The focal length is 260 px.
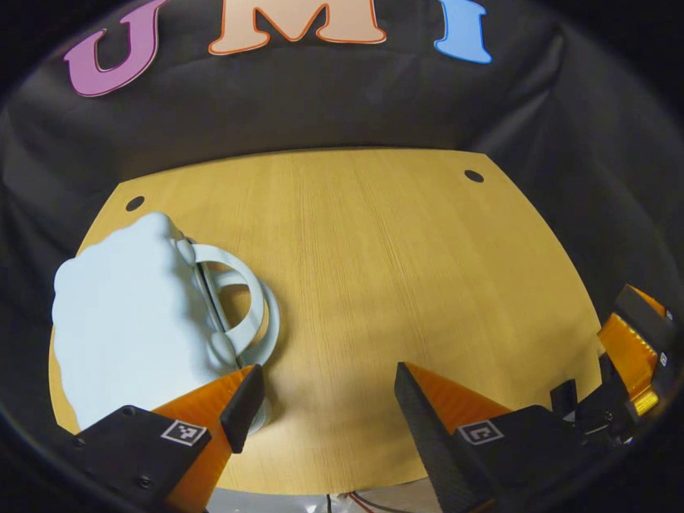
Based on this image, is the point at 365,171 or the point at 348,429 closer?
the point at 348,429

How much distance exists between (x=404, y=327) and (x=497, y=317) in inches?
6.45

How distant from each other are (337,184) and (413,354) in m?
0.395

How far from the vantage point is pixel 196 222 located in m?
0.440

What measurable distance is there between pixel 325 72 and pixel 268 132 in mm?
208

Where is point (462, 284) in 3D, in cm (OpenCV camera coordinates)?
(19.5, 5.0, 38.2)

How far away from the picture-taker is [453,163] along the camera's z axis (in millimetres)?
613

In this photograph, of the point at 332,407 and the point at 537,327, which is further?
the point at 537,327

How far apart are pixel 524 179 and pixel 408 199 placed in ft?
1.916

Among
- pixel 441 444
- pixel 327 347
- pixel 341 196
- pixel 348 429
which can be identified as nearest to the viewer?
pixel 441 444

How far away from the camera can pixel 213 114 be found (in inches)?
17.17

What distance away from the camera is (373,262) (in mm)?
401

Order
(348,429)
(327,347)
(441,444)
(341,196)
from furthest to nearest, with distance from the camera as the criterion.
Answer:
(341,196) > (327,347) > (348,429) > (441,444)

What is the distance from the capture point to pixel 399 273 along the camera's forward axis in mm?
390

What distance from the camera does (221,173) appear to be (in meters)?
0.539

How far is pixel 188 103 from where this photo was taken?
0.388 metres

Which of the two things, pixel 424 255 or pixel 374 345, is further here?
pixel 424 255

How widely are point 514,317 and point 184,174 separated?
0.799 m

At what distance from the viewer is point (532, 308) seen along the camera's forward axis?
14.28 inches

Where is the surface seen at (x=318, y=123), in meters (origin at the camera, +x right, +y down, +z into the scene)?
(-0.050, -0.347, 0.518)

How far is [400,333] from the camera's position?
1.079 ft

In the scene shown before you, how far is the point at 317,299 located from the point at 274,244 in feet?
0.437

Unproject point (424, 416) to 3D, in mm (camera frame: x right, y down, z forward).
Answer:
(36, 76, 85)
